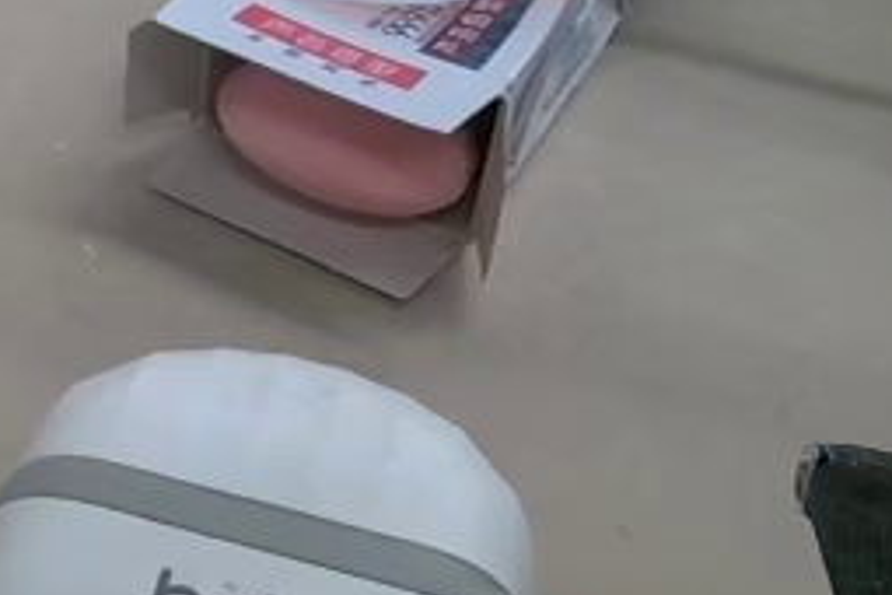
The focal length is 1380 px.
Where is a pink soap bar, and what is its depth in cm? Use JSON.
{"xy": [351, 159], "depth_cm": 23.7}
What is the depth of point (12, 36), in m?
0.279
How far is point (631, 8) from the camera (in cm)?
32.0
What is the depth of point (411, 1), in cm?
24.5
